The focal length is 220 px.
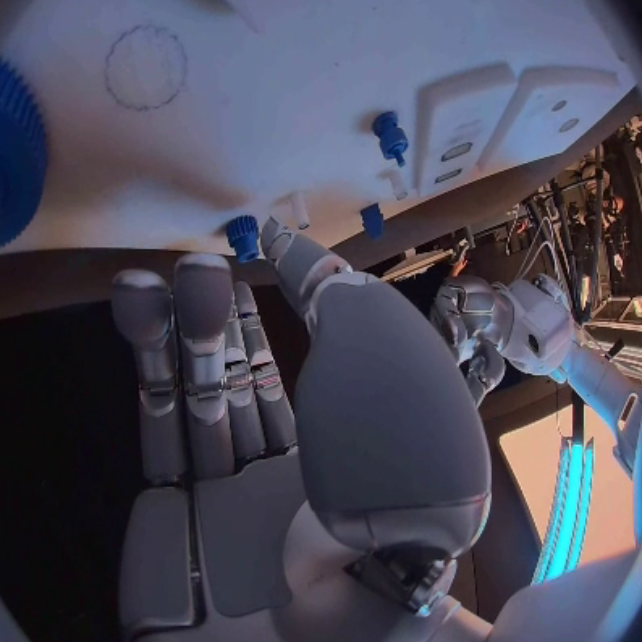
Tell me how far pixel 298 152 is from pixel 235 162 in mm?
31

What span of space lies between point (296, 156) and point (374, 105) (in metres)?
0.04

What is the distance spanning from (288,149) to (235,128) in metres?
0.03

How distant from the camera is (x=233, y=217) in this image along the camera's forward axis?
0.12 metres

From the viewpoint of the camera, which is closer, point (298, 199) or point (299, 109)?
point (299, 109)

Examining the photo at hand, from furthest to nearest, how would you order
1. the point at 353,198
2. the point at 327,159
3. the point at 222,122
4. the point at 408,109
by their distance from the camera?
the point at 353,198, the point at 327,159, the point at 408,109, the point at 222,122

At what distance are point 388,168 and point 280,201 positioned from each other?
79 mm

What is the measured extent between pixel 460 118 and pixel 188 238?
16.9 centimetres

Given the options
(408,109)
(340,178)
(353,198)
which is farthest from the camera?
(353,198)

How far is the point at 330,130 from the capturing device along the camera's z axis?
0.09 meters

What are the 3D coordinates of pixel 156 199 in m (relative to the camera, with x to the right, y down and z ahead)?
(-0.074, -0.045, 0.075)

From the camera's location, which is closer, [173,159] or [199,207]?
[173,159]

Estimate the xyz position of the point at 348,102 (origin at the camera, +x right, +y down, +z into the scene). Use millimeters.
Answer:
(13, -74, 74)

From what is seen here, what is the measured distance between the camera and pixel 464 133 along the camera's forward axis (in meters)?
0.10

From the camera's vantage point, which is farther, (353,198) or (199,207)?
(353,198)

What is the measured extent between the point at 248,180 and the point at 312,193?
5.1 cm

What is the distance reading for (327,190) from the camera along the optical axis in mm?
140

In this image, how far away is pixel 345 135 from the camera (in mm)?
94

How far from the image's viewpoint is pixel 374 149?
112mm

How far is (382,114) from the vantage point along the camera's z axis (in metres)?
0.09

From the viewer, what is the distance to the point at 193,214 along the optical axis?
10.0 cm

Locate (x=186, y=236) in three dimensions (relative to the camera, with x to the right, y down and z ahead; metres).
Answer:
(-0.083, -0.043, 0.116)

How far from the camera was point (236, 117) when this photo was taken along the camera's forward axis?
0.06 metres
